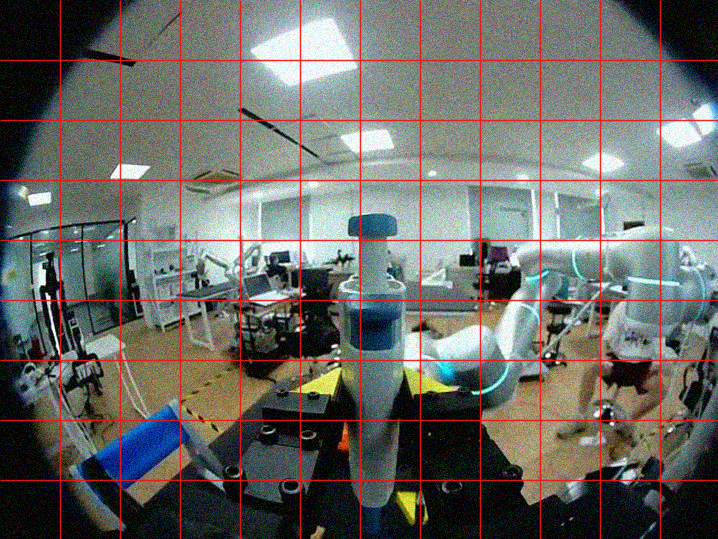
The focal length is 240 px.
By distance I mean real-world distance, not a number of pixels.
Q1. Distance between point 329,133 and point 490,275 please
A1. 3.79 m

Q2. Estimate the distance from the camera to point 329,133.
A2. 2.45 m

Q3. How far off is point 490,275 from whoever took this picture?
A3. 4.31 m

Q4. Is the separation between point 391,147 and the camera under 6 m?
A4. yes

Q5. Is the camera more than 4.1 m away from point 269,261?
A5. yes

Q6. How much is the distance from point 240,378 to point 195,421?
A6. 0.77 m

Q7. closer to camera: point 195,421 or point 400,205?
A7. point 195,421

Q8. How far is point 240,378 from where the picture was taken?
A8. 2.02 m

